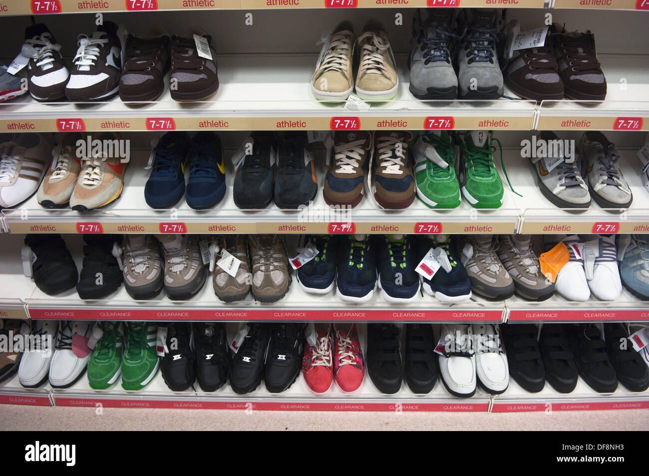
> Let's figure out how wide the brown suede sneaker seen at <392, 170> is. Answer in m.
0.10 m
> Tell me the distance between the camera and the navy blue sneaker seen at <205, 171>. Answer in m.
1.35 m
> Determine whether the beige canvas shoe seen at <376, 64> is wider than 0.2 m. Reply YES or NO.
NO
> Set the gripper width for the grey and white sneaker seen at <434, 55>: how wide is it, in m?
0.10 m
